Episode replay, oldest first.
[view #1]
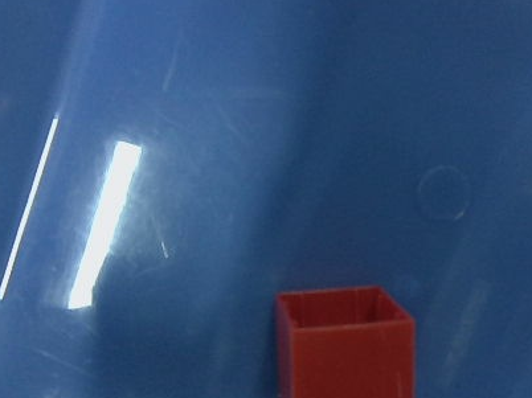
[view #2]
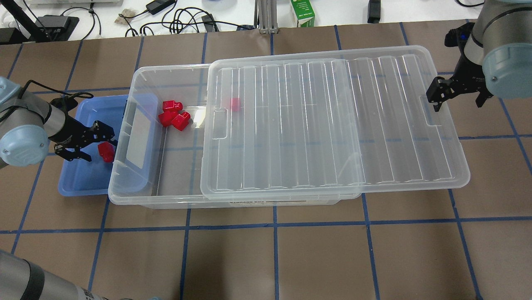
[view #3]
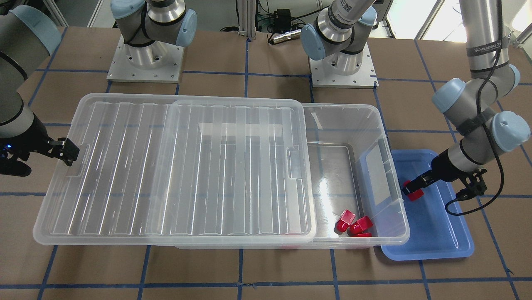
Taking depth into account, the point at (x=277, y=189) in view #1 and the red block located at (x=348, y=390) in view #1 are 5.7 centimetres apart.
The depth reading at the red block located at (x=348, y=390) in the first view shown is 14.8 centimetres.
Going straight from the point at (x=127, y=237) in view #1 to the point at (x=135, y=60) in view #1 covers 4.6 centimetres.
